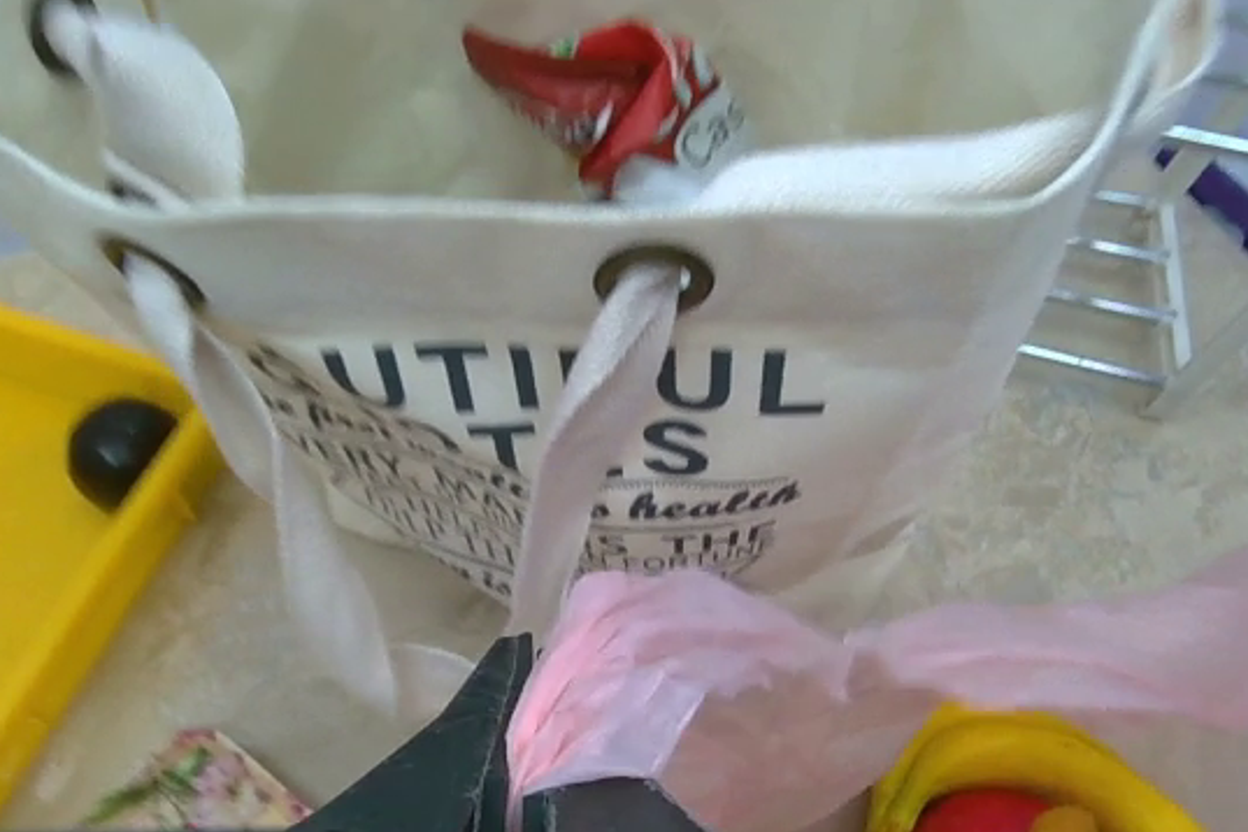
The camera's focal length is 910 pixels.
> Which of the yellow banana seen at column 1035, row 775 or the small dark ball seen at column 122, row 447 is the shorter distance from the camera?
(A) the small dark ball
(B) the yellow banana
B
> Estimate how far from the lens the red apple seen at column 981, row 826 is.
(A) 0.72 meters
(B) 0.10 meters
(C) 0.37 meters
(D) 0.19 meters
C
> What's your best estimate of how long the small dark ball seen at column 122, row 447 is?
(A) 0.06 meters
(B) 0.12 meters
A
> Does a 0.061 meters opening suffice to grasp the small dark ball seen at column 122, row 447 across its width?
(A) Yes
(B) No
A
